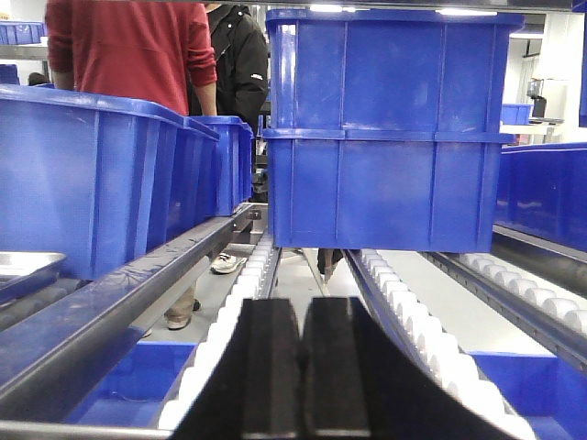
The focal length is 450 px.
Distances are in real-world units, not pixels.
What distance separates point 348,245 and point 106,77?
3.291 ft

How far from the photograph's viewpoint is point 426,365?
33.9cm

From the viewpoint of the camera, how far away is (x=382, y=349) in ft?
0.309

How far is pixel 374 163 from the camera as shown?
63.3 cm

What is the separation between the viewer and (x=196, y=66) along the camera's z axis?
4.974ft

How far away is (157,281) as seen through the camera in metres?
0.368

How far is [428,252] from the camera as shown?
2.280 ft

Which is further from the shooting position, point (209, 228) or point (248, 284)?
point (209, 228)

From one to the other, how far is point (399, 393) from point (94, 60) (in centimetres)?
144.7

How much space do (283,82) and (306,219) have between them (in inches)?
7.67

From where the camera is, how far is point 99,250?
42.1 cm

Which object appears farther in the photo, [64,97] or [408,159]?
[408,159]

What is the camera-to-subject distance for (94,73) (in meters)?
1.322

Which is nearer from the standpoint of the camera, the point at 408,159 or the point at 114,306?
the point at 114,306

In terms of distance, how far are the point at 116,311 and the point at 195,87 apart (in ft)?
4.516

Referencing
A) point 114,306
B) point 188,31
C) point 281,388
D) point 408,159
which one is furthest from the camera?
point 188,31

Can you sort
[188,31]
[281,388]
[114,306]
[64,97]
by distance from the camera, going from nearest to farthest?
[281,388], [114,306], [64,97], [188,31]

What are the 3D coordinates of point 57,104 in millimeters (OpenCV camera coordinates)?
(-198, -86, 387)

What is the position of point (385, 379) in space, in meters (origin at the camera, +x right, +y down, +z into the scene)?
(0.017, 0.032, 0.084)

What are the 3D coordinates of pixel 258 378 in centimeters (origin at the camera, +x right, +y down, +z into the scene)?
(-0.6, 3.2, 8.6)

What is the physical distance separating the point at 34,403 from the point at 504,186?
0.948 metres

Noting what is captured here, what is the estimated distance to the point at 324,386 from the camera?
8.2 cm

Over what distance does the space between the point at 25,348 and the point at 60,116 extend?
0.238 meters
